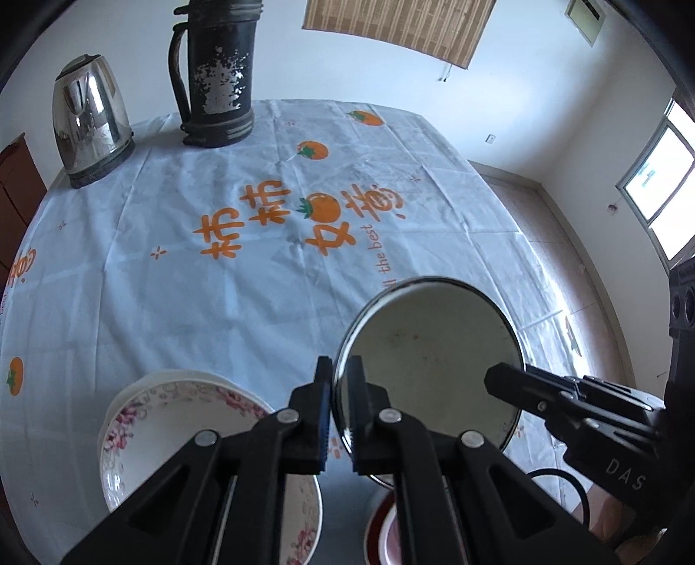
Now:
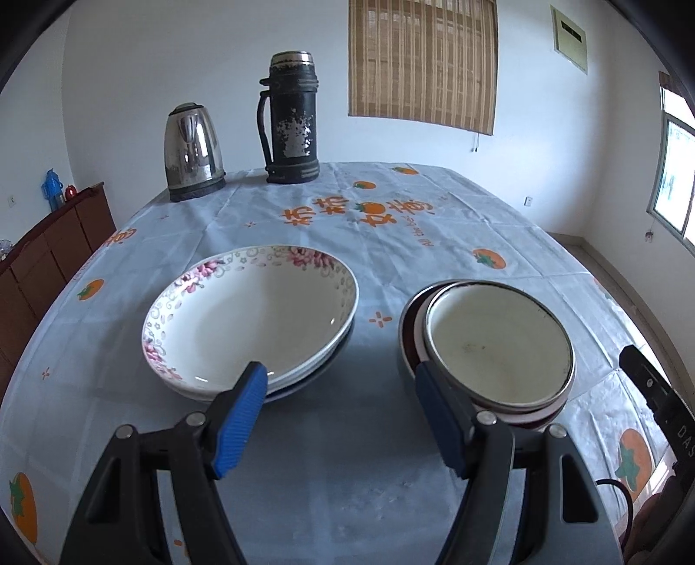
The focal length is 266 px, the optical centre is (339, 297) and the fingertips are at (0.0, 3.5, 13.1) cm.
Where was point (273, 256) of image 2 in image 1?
[197, 391]
